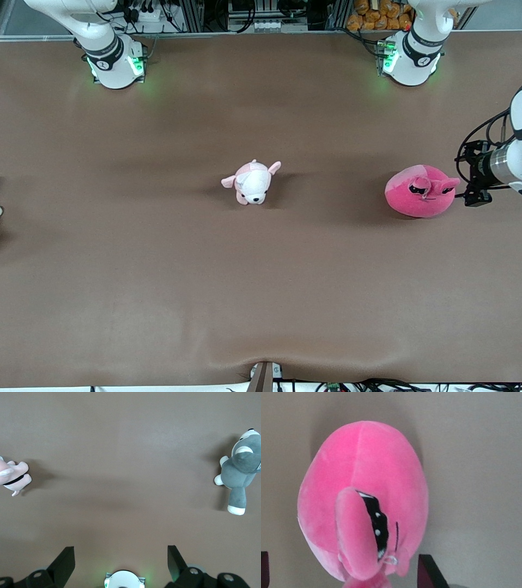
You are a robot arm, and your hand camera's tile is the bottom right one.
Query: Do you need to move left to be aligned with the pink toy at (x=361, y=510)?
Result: No
